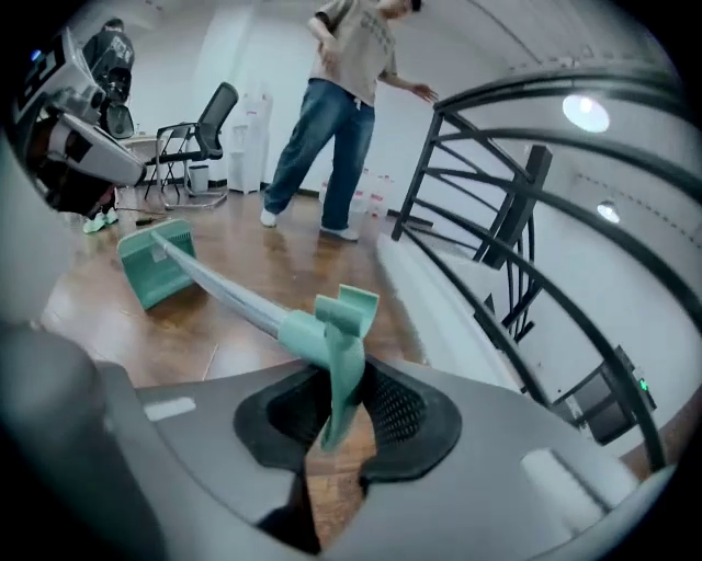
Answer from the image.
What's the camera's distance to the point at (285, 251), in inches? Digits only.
30.8
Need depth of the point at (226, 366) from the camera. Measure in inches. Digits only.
12.5
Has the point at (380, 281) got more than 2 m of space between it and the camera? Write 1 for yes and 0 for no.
0
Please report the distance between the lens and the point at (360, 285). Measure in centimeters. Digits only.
72.1
